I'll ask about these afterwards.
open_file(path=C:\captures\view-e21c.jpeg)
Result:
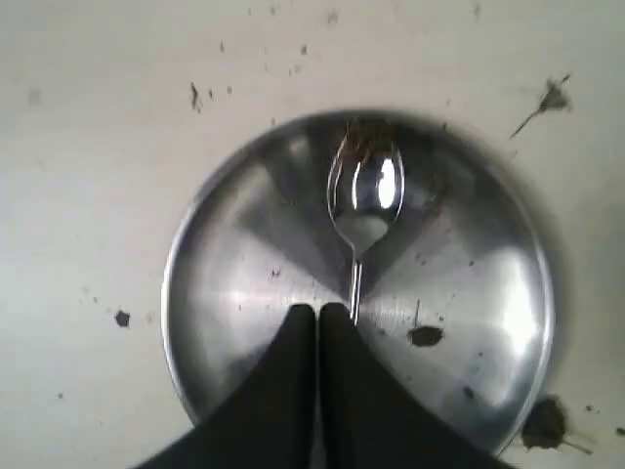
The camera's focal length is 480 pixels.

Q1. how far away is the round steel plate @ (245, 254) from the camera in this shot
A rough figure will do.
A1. 26 centimetres

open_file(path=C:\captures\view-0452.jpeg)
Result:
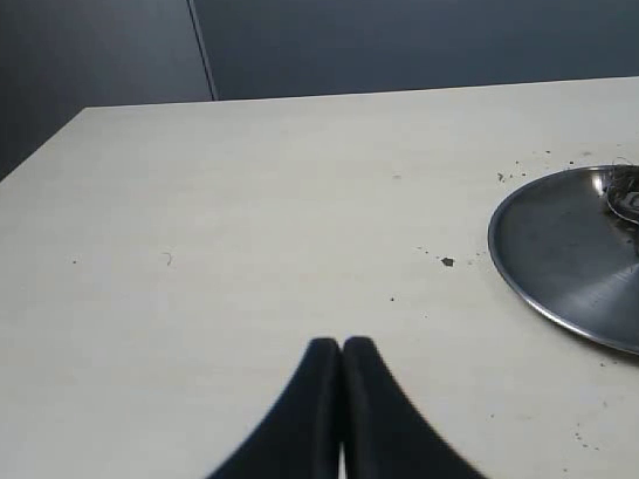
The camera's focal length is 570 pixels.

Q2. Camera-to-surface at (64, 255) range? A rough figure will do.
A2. 46 centimetres

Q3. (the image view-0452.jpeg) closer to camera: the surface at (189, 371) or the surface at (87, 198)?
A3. the surface at (189, 371)

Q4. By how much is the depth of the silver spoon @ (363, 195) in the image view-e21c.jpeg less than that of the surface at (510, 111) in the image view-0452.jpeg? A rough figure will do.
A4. 34 centimetres

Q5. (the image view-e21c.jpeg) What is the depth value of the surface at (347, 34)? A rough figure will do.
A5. 26 centimetres

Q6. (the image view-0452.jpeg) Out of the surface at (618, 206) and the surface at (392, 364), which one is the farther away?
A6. the surface at (618, 206)

